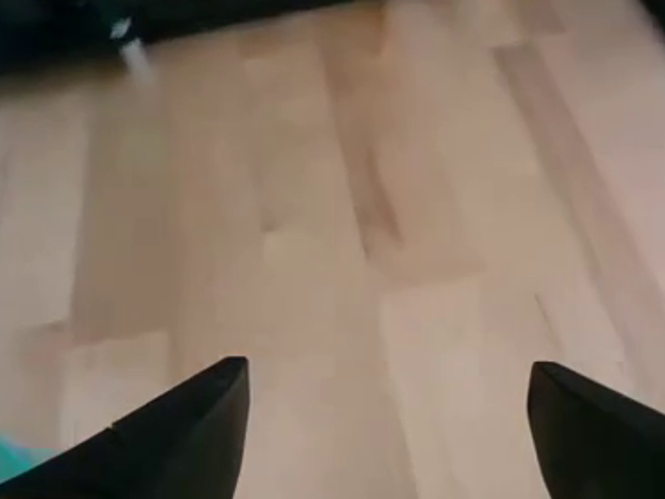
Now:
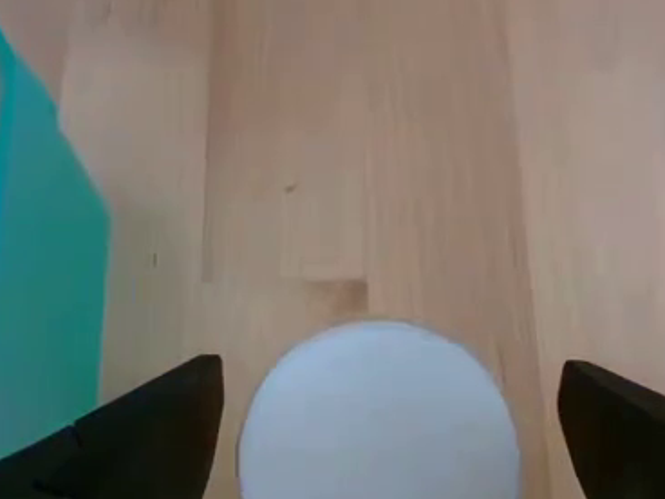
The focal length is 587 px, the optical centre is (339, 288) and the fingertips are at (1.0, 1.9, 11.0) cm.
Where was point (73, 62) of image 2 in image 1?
[68, 400]
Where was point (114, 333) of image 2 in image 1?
out of view
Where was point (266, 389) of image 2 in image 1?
out of view
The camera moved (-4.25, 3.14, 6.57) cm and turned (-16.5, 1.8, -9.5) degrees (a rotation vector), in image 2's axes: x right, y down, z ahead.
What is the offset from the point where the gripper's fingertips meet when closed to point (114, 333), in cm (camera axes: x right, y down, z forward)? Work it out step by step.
In image 1: out of view, so can't triangulate
Depth by eye ≈ 17.3 cm
Right of the camera = (x - centre x) · depth / focal length = (114 - 339) · 17.3 / 587 = -6.6 cm
Down from the camera = (y - centre y) · depth / focal length = (333 - 288) · 17.3 / 587 = 1.3 cm
Offset = (right, down, depth) - fingertips = (-6.6, 1.3, 17.3) - (1.0, 1.9, 11.0) = (-7.6, -0.6, 6.3) cm
Would the fingertips close on that exact spot? no
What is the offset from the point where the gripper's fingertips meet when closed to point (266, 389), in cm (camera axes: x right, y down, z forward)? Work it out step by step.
In image 1: out of view, so can't triangulate
Depth by eye ≈ 9.8 cm
Right of the camera = (x - centre x) · depth / focal length = (266 - 339) · 9.8 / 587 = -1.2 cm
Down from the camera = (y - centre y) · depth / focal length = (389 - 288) · 9.8 / 587 = 1.7 cm
Offset = (right, down, depth) - fingertips = (-1.2, 1.7, 9.8) - (1.0, 1.9, 11.0) = (-2.2, -0.2, -1.2) cm
Would the fingertips close on that exact spot? maybe
